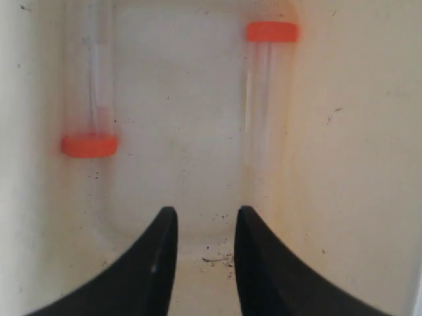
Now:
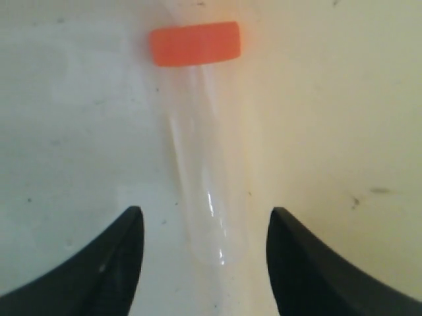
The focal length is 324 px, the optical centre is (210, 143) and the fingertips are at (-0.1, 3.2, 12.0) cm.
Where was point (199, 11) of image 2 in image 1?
[278, 18]
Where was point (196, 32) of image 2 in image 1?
[272, 25]
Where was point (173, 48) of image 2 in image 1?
[256, 30]
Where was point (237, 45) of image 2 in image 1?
[294, 36]
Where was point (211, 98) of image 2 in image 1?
[275, 62]
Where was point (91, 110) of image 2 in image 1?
[209, 60]
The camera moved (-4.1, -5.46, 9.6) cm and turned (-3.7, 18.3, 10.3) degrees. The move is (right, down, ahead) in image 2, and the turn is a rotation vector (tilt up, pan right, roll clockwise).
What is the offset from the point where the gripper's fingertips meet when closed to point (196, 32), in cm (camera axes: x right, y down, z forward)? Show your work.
Same point in image 1: (272, 25)
Lens distortion: small
With the camera's turn undone = (272, 25) rotated by (3.7, -18.3, -10.3) degrees = (144, 0)
Parallax in x = 144 - 196 = -52 px
Pixels from centre = 144 - 210 = -66 px
Depth = (focal length * move right - pixels from centre * move ahead) / parallax = (324 * (-4.1) - (-66) * 9.6) / (-52) = (-1328.4 - (-633.6)) / (-52) = -694.8 / (-52) = 13.4 cm
Right of the camera = (x - centre x) * depth / focal length = (196 - 210) * 13.4 / 324 = -0.6 cm
Down from the camera = (y - centre y) * depth / focal length = (32 - 143) * 13.4 / 324 = -4.6 cm
Offset = (right, down, depth) - fingertips = (-0.6, -4.6, 13.4) - (-0.1, 3.2, 12.0) = (-0.5, -7.8, 1.4) cm
Would closing now pinch that exact spot? no
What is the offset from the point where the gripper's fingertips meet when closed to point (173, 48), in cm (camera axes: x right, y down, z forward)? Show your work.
Same point in image 1: (256, 30)
Lens distortion: small
With the camera's turn undone = (256, 30) rotated by (3.7, -18.3, -10.3) degrees = (128, 7)
Parallax in x = 128 - 173 = -45 px
Pixels from centre = 128 - 210 = -82 px
Depth = (focal length * move right - pixels from centre * move ahead) / parallax = (324 * (-4.1) - (-82) * 9.6) / (-45) = (-1328.4 - (-787.2)) / (-45) = -541.2 / (-45) = 12.0 cm
Right of the camera = (x - centre x) * depth / focal length = (173 - 210) * 12.0 / 324 = -1.4 cm
Down from the camera = (y - centre y) * depth / focal length = (48 - 143) * 12.0 / 324 = -3.5 cm
Offset = (right, down, depth) - fingertips = (-1.4, -3.5, 12.0) - (-0.1, 3.2, 12.0) = (-1.3, -6.7, 0.0) cm
Would closing now pinch that exact spot? no
